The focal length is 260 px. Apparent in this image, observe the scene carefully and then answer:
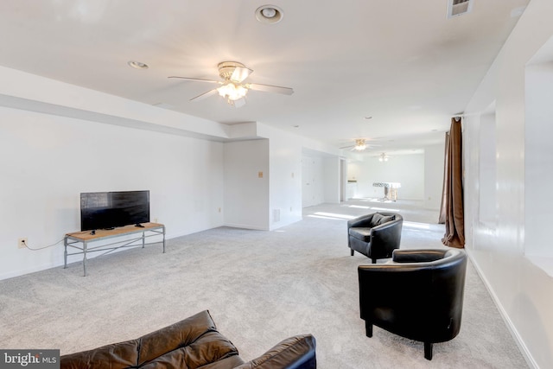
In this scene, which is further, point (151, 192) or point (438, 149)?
point (438, 149)

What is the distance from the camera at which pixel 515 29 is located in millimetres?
2084

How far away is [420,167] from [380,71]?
11784 mm

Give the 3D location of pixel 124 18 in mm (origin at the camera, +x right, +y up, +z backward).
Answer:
(-1168, 1278, -1993)

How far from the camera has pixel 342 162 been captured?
1226cm

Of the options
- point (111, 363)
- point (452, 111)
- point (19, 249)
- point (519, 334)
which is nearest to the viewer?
point (111, 363)

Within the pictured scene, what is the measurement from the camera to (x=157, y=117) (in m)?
4.50

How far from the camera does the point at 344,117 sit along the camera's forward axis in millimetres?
5207

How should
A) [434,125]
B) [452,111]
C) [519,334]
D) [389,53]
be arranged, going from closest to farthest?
[519,334] < [389,53] < [452,111] < [434,125]

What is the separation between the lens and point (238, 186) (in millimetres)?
6535

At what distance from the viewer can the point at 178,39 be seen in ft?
7.50

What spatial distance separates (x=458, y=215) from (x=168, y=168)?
552 centimetres

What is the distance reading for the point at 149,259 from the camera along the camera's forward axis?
405 centimetres

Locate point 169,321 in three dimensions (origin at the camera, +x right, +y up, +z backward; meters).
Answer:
(-0.97, -1.25, -2.36)

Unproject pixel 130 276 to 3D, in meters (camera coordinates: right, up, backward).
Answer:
(-1.89, -1.20, -3.37)

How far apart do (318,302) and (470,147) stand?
3.38 meters

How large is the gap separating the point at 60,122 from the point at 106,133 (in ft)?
2.08

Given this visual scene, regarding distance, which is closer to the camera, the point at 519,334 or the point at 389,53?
the point at 519,334

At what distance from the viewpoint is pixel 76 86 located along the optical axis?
344 centimetres

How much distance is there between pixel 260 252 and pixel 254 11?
11.4ft

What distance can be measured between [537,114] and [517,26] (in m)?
0.79

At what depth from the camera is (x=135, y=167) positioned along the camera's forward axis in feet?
15.6

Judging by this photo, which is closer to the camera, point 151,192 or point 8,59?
point 8,59
